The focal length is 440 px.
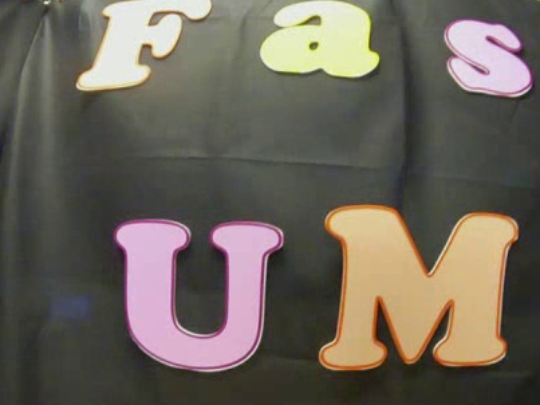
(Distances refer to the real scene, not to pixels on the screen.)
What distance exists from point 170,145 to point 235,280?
0.312 m

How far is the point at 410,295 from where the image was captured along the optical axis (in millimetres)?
664

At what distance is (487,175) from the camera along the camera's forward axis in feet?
2.329

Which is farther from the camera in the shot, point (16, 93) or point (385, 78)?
point (16, 93)

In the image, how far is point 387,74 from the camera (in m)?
0.770

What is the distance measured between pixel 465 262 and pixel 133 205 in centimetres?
60.2

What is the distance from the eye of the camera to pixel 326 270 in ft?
2.288

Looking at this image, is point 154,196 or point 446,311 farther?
point 154,196

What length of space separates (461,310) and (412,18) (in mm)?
672

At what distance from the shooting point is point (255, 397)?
669 mm

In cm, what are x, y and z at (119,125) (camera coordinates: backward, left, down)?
(-81.5, 29.4, -18.6)

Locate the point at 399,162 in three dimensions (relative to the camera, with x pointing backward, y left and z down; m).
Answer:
(-0.722, -0.223, -0.085)

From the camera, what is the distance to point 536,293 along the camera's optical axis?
651mm

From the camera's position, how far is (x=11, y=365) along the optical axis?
2.235 feet

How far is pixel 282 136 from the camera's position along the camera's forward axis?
2.495 ft

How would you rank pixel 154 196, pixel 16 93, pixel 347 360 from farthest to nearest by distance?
pixel 16 93
pixel 154 196
pixel 347 360

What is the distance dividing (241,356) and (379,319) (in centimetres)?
24.6

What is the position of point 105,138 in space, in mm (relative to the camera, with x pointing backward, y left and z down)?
(-812, 324, -157)

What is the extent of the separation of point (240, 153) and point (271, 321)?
13.28 inches

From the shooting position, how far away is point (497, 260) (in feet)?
2.174

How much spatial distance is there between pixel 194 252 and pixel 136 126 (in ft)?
1.023

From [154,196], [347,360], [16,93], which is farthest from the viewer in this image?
[16,93]

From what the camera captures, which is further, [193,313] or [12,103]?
[12,103]
